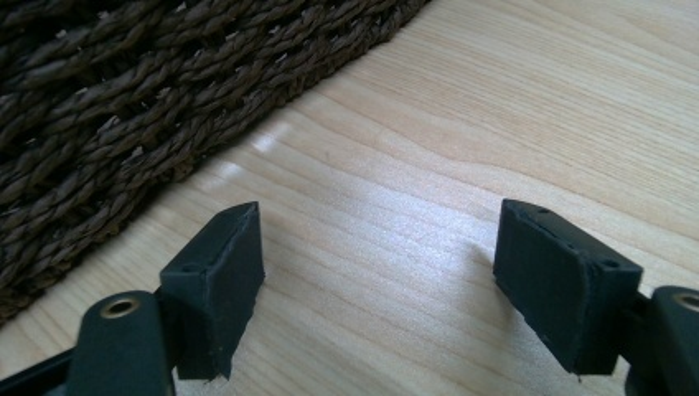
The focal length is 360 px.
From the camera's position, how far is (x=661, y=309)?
0.185 feet

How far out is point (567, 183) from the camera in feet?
0.410

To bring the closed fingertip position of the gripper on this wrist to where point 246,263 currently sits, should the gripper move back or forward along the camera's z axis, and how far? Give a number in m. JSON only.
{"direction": "back", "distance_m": 0.032}

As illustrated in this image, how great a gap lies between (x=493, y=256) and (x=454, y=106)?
0.063 metres

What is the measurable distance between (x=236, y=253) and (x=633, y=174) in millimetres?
137

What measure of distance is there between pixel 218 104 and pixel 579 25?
0.169m

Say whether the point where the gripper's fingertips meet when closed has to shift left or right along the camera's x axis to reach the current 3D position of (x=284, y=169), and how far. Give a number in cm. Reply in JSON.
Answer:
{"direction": "left", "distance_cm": 3.2}

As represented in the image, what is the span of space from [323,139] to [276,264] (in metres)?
0.051

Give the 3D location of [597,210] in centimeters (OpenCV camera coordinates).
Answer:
(8.4, 0.4, 12.0)

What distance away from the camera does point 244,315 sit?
0.078 metres

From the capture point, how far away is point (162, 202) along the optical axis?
122mm

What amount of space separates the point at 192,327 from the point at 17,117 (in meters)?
0.059

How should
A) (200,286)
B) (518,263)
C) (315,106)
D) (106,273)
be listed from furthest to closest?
(315,106) > (106,273) > (518,263) > (200,286)

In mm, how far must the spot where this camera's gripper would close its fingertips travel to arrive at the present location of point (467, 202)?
33

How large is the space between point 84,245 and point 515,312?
4.98 inches

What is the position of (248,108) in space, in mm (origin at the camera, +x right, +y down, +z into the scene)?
(-35, -31, 123)

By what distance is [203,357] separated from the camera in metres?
0.065

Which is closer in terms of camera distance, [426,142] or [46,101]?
[46,101]

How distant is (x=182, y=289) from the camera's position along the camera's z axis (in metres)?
0.062

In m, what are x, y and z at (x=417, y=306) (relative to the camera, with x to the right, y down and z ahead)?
(0.020, 0.032, 0.104)

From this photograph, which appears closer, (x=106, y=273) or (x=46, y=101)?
(x=46, y=101)

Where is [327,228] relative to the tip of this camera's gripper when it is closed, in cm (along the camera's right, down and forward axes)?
(-1.6, 0.3, 0.4)

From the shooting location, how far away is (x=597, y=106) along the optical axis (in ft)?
0.470

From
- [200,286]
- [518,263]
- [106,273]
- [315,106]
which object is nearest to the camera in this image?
[200,286]

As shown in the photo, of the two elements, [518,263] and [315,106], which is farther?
[315,106]

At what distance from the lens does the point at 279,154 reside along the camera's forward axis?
13.2 cm

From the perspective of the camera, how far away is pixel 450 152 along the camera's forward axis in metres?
0.132
